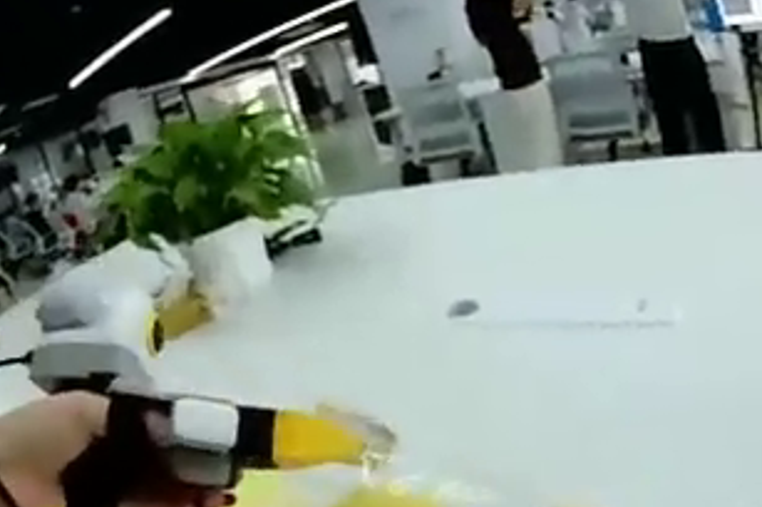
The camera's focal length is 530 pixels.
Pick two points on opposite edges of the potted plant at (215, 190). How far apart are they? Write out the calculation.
Real size ~ 26.3 cm
Edge pixels: (182, 243), (264, 113)
Apparent size = sqrt((264 - 182)**2 + (243 - 113)**2) = 154 px
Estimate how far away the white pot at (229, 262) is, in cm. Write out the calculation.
Real size ~ 13.2 cm
Edge pixels: (193, 279), (265, 252)
Apparent size = sqrt((265 - 193)**2 + (279 - 252)**2) = 77 px
Depth = focal length * real size / apparent size = 530 * 13.2 / 77 = 90.9 cm
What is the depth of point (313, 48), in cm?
515.7
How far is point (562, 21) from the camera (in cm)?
466.6
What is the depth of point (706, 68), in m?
1.82
